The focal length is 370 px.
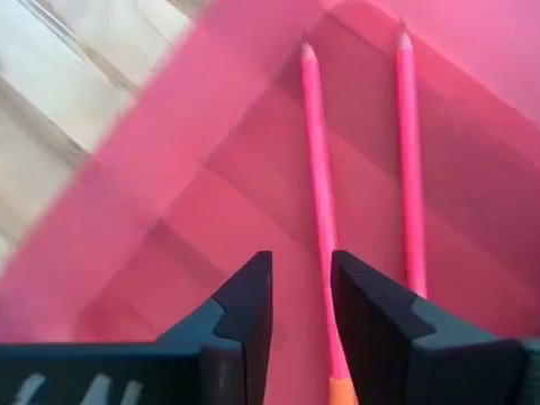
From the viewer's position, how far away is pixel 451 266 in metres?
0.169

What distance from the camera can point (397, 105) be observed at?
0.570ft

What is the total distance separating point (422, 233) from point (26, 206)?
20.5 centimetres

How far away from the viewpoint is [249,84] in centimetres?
18.3

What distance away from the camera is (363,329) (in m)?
0.079

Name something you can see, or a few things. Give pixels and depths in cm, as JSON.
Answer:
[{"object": "pink pencil", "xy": [320, 192], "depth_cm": 17.4}]

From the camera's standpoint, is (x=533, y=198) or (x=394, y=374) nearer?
(x=394, y=374)

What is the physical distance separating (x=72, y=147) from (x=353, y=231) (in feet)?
0.501

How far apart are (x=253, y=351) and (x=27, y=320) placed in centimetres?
18.4

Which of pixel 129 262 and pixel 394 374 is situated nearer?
pixel 394 374

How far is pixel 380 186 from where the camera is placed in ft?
0.571

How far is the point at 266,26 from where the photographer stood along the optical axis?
18.2 centimetres

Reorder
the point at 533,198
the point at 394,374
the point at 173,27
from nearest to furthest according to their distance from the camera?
1. the point at 394,374
2. the point at 533,198
3. the point at 173,27

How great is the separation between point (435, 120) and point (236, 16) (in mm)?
111

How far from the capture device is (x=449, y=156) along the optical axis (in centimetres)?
17.0

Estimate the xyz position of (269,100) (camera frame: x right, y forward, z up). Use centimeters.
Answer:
(0.0, 18.1, 5.1)

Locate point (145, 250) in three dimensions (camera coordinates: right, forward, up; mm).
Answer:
(-64, 188, -25)

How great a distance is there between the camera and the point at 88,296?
191 millimetres
